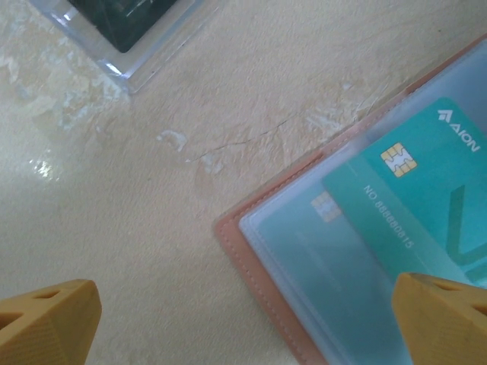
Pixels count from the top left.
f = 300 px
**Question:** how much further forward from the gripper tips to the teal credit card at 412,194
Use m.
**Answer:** 0.027 m

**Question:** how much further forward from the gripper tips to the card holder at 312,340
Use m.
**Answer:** 0.009 m

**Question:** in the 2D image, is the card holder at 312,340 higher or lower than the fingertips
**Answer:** Lower

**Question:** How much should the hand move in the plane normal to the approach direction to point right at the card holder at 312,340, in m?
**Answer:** 0.028 m to the right, then 0.038 m down

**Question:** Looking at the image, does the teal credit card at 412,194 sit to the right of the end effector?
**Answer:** Yes

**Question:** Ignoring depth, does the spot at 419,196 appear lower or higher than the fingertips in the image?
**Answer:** Higher

